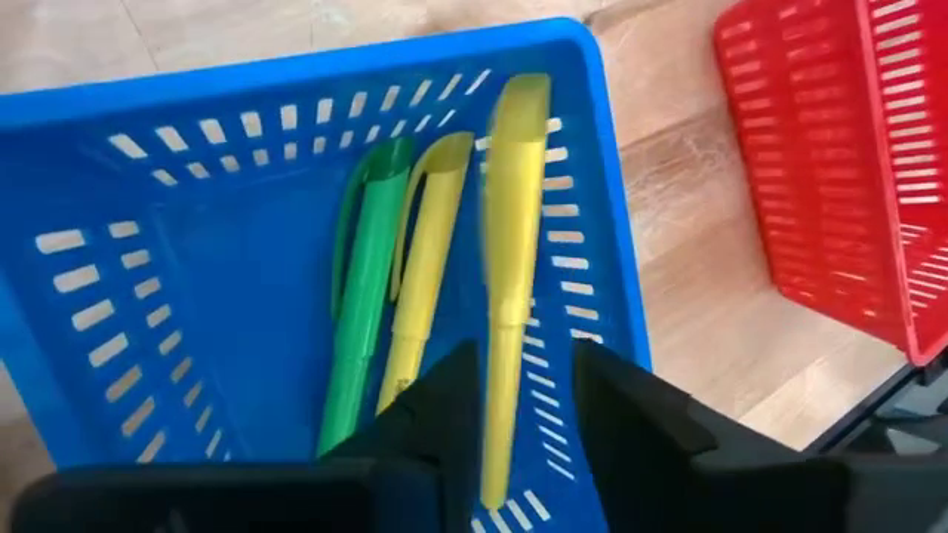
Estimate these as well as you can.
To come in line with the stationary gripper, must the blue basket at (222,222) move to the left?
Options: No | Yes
No

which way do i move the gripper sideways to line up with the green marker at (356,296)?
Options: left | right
left

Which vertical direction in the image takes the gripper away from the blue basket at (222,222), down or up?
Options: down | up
down

